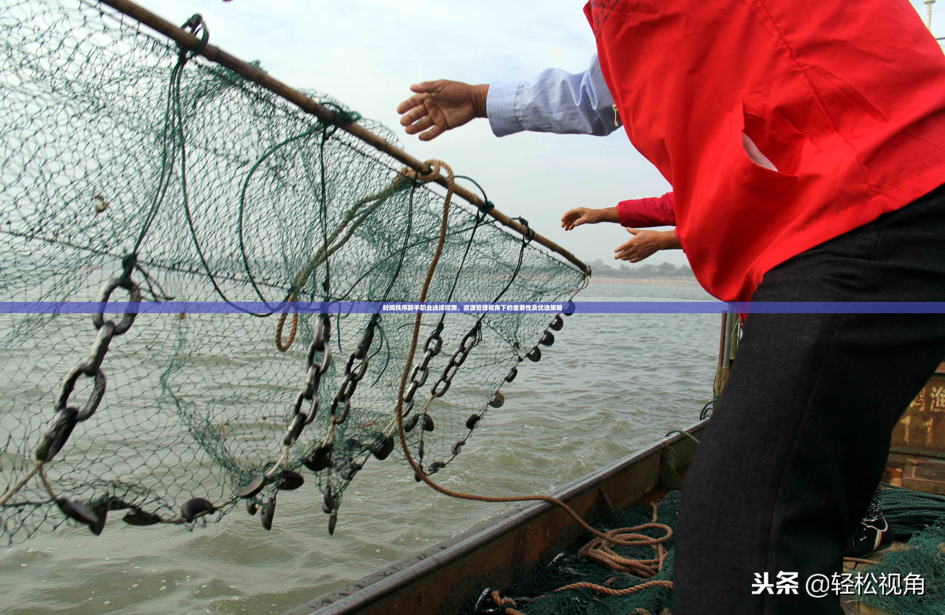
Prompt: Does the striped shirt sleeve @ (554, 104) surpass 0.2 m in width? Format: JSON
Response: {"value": false}

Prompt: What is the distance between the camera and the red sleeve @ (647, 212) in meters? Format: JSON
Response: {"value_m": 1.99}

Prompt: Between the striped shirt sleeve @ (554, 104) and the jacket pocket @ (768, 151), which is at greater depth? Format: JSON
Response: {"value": "striped shirt sleeve"}

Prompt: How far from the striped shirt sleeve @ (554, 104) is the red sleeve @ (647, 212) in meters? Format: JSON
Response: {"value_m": 0.67}

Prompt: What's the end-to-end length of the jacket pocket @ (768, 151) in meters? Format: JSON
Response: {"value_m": 0.15}

